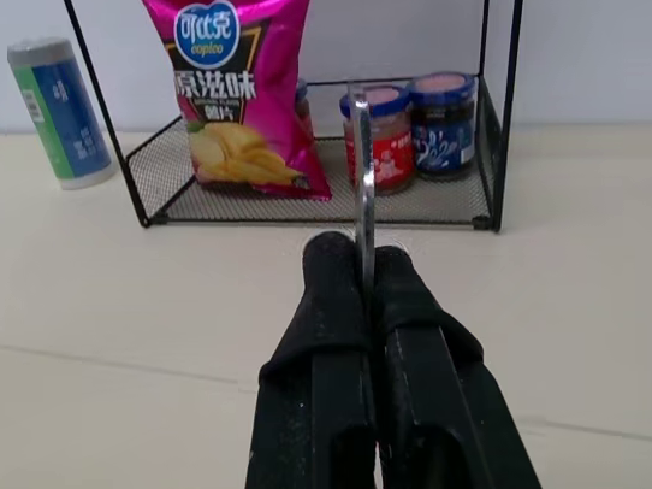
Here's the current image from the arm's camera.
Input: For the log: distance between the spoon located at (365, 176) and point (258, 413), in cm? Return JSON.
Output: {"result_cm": 4.1}
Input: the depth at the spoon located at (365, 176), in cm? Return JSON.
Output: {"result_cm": 8.0}
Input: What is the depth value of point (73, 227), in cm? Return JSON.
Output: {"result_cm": 42.8}
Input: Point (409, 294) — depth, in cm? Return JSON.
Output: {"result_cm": 7.6}
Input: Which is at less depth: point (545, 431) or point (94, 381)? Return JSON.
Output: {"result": "point (545, 431)"}
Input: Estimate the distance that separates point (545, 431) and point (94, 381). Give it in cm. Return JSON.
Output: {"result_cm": 23.6}
